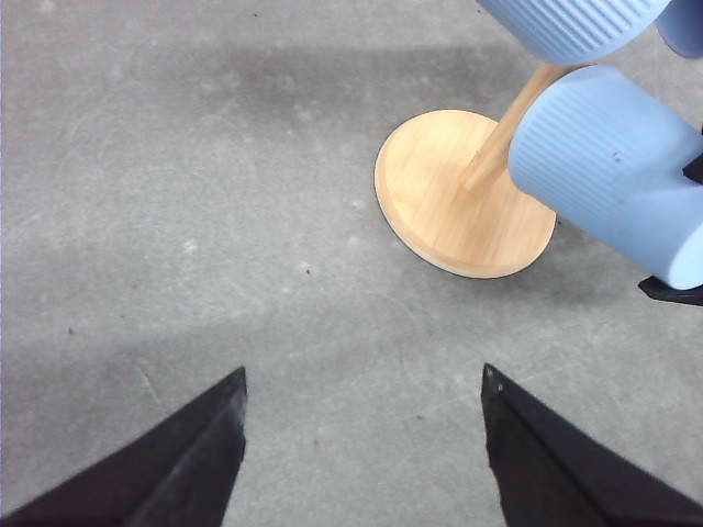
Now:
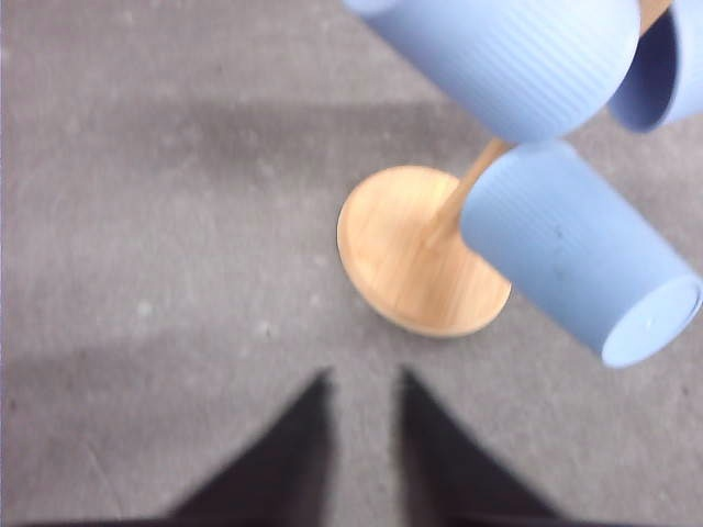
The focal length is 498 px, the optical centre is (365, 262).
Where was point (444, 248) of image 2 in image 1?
[484, 189]
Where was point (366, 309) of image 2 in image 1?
[404, 249]
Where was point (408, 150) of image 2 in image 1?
[445, 94]
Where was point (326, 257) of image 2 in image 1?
[364, 200]
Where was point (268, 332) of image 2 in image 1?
[308, 270]
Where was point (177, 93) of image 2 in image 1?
[214, 40]
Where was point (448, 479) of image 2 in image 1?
on the gripper
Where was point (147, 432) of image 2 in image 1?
[197, 359]
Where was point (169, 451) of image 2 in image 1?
[218, 378]
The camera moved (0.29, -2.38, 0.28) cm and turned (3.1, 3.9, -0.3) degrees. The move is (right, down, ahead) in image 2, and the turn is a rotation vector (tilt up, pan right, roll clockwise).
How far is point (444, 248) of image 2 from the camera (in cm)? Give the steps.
Same point in image 1: (484, 189)
Lens distortion: small
Without the rotation = (484, 189) rotated by (-3.1, -3.9, 0.3) degrees = (448, 218)
Disparity in y = 218 - 248 = -30 px
Pixels from centre = 218 - 262 = -44 px
Depth = (focal length * move down - pixels from centre * move ahead) / disparity = (498 * (-2.38) - (-44) * 0.28) / (-30) = (-1185.24 - (-12.32)) / (-30) = -1172.92 / (-30) = 39.1 cm
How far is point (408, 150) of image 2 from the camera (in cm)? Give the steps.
Same point in image 1: (445, 94)
Lens distortion: small
Without the rotation = (445, 94) rotated by (-3.1, -3.9, 0.3) degrees = (410, 125)
Disparity in y = 125 - 150 = -25 px
Pixels from centre = 125 - 262 = -137 px
Depth = (focal length * move down - pixels from centre * move ahead) / disparity = (498 * (-2.38) - (-137) * 0.28) / (-25) = (-1185.24 - (-38.36)) / (-25) = -1146.88 / (-25) = 45.9 cm
